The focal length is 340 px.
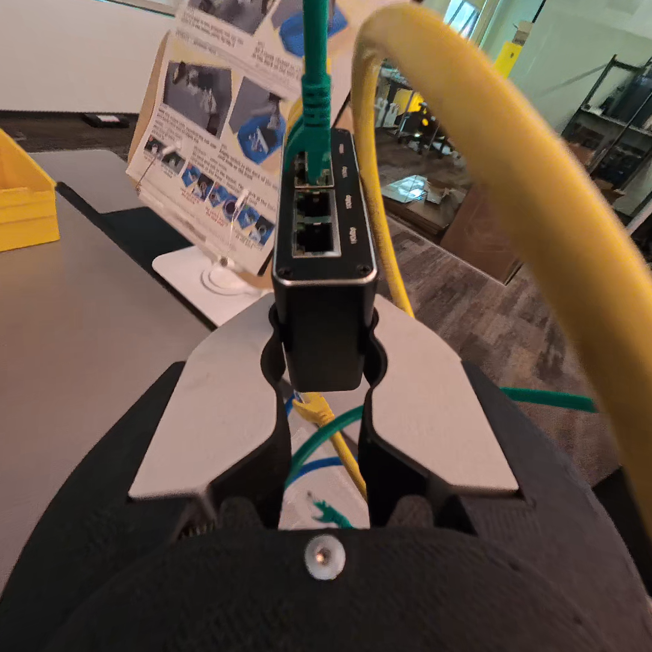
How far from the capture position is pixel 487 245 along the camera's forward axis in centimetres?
250.2

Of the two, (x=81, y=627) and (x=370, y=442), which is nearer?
(x=81, y=627)

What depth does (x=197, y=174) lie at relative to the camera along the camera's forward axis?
17.94 inches

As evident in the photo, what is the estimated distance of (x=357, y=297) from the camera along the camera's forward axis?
9.1 centimetres

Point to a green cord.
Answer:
[317,40]

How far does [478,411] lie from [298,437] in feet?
1.286

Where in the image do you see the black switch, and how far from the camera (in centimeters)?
(324, 262), 9.1 centimeters

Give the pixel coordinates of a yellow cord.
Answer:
(541, 217)

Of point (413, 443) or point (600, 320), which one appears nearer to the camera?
point (600, 320)

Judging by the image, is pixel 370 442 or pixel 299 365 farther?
pixel 299 365

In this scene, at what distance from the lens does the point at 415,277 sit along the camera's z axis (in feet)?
7.543

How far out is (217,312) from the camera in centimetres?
55.8

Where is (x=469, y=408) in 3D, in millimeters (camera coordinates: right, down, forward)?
(33, 19, 79)

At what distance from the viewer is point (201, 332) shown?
0.524 metres

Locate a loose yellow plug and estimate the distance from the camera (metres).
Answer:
(312, 406), 0.257 metres

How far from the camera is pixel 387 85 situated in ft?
16.021

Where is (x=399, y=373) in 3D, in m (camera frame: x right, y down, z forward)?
(0.019, 0.012, 0.090)

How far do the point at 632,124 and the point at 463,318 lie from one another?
5.047 metres

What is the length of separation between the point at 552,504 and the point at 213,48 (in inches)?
21.28

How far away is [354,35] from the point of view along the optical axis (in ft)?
1.123

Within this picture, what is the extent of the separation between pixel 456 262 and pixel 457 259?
0.038 metres
